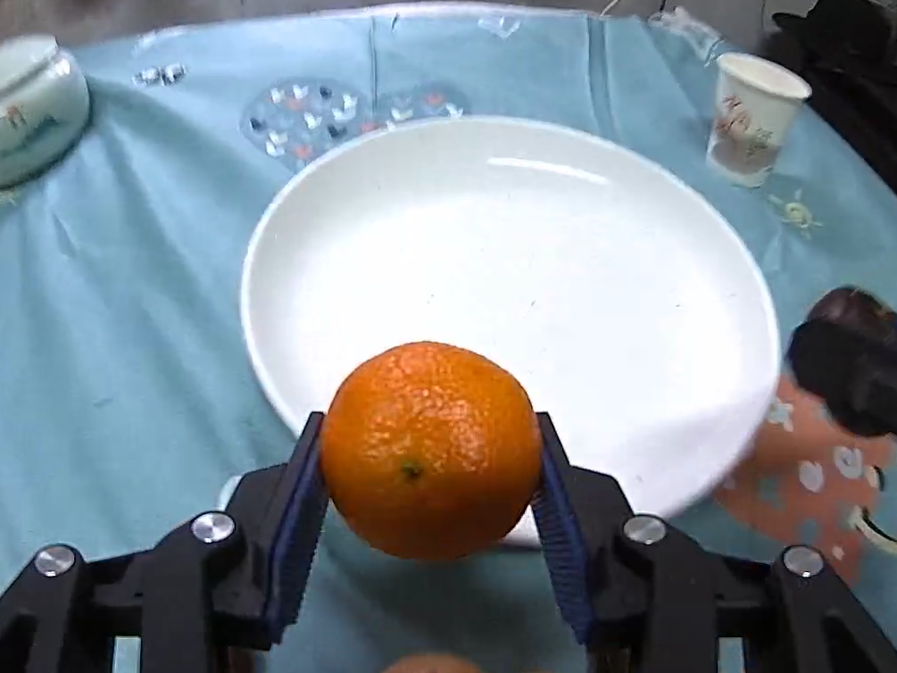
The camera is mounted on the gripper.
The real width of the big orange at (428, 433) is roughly 4.1 cm.
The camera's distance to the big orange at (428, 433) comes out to 9.3 cm.
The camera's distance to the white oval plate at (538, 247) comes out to 29.7 cm.
